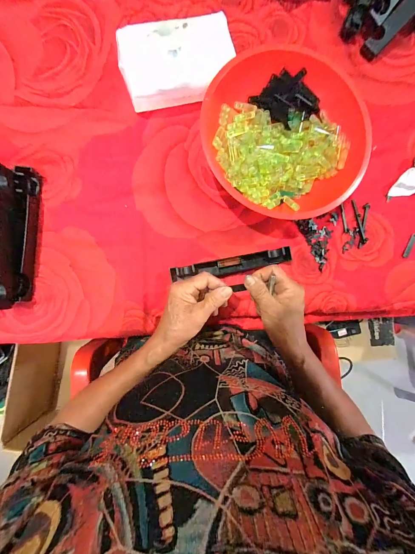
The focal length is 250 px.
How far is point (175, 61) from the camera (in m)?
0.351
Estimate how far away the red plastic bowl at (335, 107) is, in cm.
38.7
